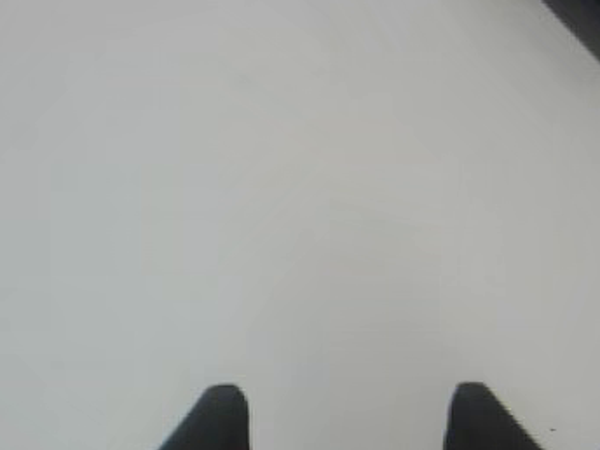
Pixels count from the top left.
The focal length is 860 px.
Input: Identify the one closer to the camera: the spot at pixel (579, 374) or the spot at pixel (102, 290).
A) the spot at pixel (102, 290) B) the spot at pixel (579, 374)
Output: B
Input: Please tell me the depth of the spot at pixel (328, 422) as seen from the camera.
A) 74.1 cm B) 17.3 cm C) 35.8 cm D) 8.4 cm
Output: C
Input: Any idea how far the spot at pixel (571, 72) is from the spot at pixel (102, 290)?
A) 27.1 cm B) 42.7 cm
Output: A
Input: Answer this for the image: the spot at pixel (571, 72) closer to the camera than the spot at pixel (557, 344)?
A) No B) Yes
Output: A
